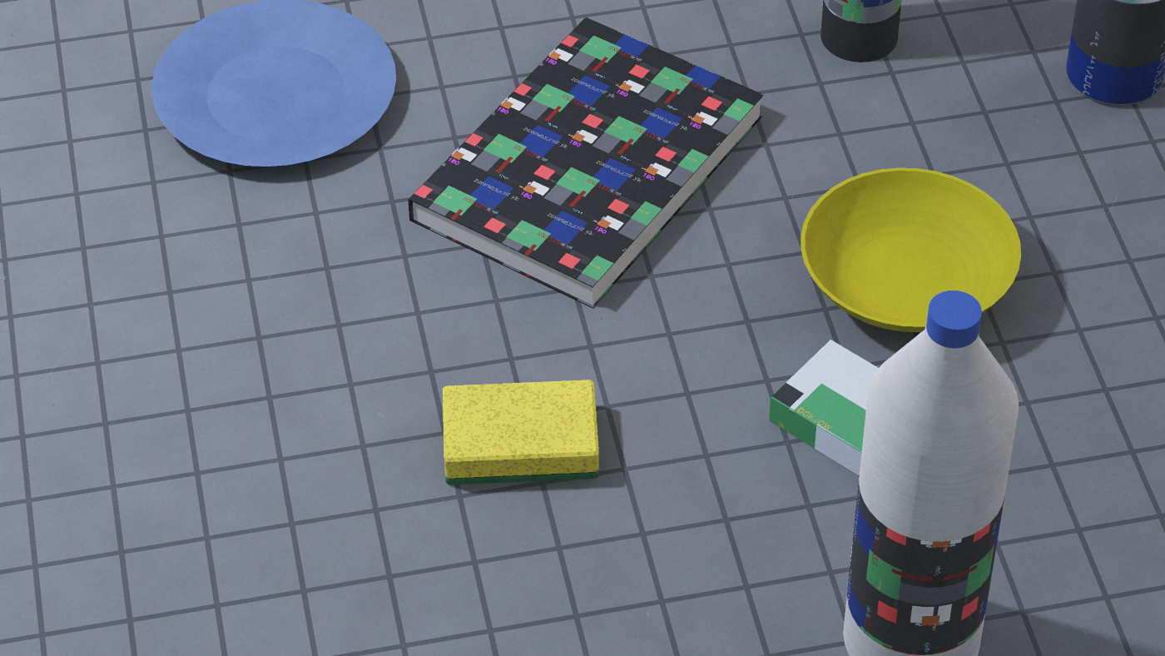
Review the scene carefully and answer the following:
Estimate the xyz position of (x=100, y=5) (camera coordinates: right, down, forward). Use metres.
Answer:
(-0.380, -0.254, 2.265)

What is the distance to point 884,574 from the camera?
1747 millimetres

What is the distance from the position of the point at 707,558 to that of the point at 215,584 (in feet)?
1.06

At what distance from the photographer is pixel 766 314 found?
2.04m

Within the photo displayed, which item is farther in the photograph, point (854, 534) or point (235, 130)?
point (235, 130)

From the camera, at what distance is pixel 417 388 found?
78.57 inches

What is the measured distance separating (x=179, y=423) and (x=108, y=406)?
53 mm

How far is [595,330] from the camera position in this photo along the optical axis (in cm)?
203.1

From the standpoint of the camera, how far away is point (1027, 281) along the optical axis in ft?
6.76

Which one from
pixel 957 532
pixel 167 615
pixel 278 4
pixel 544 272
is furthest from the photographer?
pixel 278 4

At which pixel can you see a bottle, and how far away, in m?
(930, 490), 1.673 m

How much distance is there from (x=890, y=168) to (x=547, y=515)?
38.3 cm

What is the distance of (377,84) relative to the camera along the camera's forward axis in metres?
2.18

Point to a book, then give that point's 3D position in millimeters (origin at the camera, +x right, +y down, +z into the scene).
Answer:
[587,161], at (3, -123, 2112)

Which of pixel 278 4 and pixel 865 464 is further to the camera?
pixel 278 4

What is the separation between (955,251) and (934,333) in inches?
18.14

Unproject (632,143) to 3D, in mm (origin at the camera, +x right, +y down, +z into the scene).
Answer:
(37, -136, 2124)

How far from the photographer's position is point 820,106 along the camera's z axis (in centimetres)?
218.3

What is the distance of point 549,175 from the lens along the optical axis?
6.897 feet
